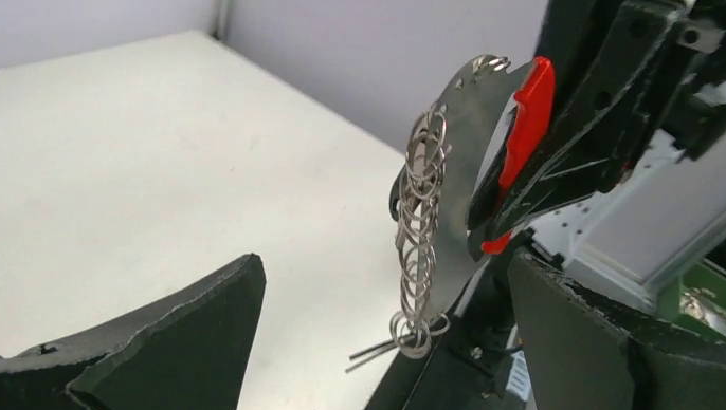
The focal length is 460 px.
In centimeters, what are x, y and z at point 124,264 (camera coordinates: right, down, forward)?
(-26.3, 6.6, 52.3)

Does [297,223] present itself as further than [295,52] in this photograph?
No

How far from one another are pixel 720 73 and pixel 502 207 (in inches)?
8.23

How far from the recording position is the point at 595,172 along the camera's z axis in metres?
0.241

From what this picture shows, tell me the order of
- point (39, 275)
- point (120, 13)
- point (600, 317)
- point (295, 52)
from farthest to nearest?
point (295, 52), point (120, 13), point (39, 275), point (600, 317)

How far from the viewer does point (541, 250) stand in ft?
1.807

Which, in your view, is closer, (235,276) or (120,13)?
(235,276)

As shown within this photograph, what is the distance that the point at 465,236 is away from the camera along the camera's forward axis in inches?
8.39

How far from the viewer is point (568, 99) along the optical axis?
21.3 cm

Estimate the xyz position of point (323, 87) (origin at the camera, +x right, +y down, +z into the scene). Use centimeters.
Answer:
(-8.0, -24.4, 95.8)

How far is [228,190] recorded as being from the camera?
0.657m

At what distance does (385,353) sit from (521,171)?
379 millimetres

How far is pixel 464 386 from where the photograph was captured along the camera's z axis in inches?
21.32

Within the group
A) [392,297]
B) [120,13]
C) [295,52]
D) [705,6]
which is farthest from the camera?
[295,52]

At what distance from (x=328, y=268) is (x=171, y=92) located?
42.5 centimetres

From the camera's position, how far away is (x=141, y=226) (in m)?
0.569

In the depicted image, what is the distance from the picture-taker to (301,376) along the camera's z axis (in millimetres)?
488

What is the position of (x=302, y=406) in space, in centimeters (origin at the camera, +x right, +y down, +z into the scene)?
(-6.1, 20.3, 46.6)

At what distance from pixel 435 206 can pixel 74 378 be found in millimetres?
137

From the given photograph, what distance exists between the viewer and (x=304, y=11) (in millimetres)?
902

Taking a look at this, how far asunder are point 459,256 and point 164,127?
0.621m

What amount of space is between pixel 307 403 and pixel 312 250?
20.7 centimetres

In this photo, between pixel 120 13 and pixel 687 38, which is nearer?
pixel 687 38
